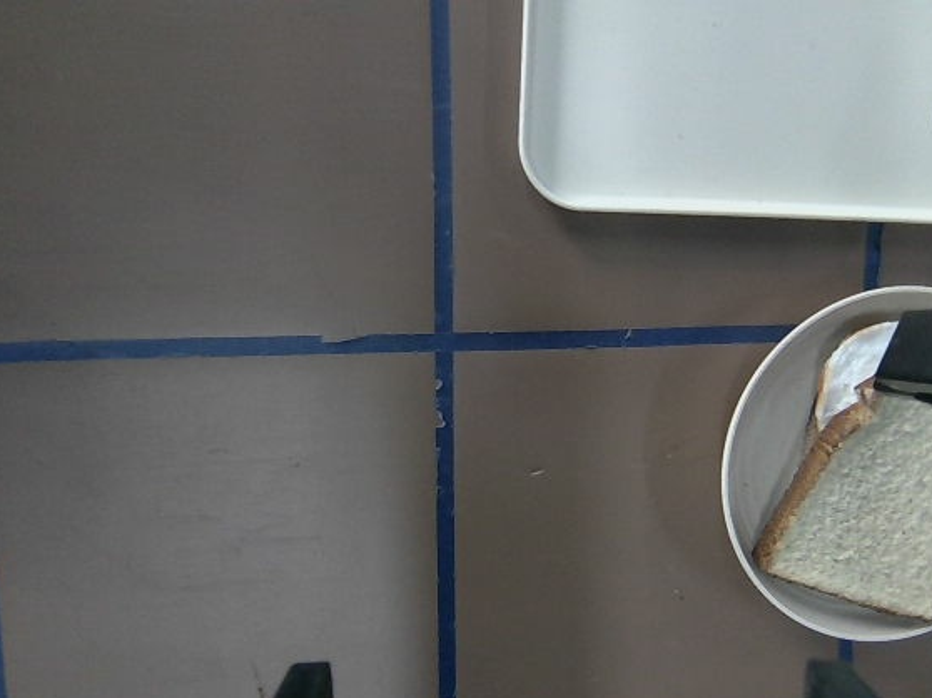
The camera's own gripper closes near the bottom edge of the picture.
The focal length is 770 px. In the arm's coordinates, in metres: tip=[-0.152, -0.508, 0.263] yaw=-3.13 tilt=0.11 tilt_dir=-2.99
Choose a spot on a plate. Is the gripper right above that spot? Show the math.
Plate: pixel (749, 485)
Going straight down, the gripper lands at: (475, 462)
Gap right in the image ≈ 0.156 m
Gap up in the image ≈ -0.019 m
Image right, in the arm's axes = (cos(yaw), sin(yaw)) = (cos(-3.13), sin(-3.13)) = (-1.000, -0.012)
Image up, in the arm's axes = (-sin(yaw), cos(yaw)) = (0.012, -1.000)
Move = gap right × image right + gap up × image up = 0.156 × (-1.000, -0.012) + (-0.019) × (0.012, -1.000) = (-0.156, 0.017) m
New position = tip + move = (-0.152, -0.508) + (-0.156, 0.017) = (-0.308, -0.491) m
Distance to move = √((-0.156)² + 0.017²) = 0.157 m
Lined up (within 0.02 m)? 0.157 ≥ 0.02, so no
